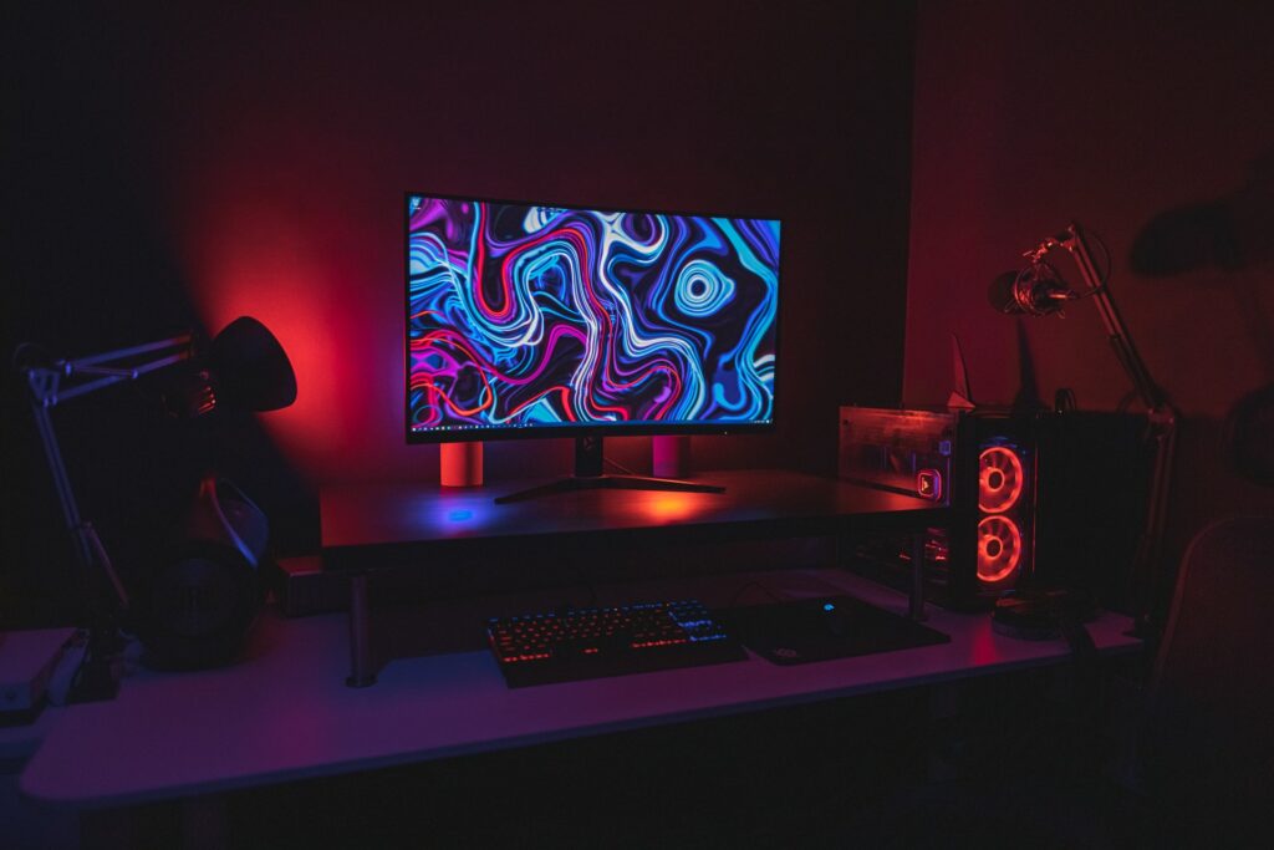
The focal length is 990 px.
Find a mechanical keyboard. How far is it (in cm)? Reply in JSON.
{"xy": [609, 642], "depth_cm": 156.5}
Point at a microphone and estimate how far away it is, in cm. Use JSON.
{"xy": [1029, 290], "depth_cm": 191.6}
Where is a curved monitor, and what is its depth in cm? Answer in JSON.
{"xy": [586, 321], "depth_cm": 183.4}
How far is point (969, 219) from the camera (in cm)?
235.1
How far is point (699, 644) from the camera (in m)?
1.575
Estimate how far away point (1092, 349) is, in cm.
206.4
